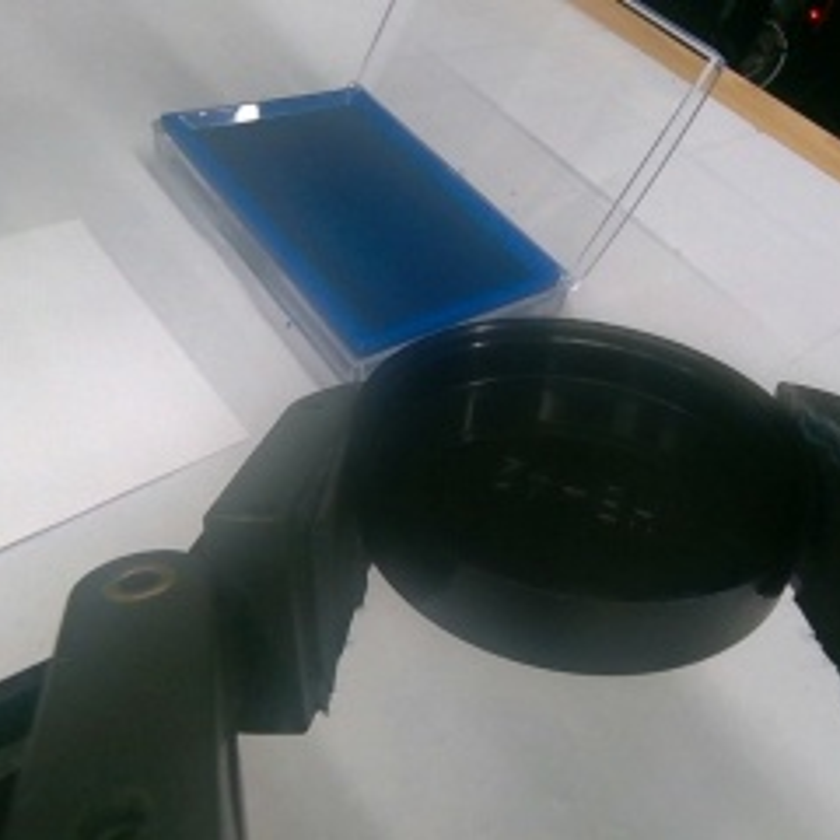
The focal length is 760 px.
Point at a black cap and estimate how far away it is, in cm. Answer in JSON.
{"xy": [575, 509], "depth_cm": 8.2}
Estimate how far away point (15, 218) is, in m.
0.241
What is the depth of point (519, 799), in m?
0.161
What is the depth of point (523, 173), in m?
0.331
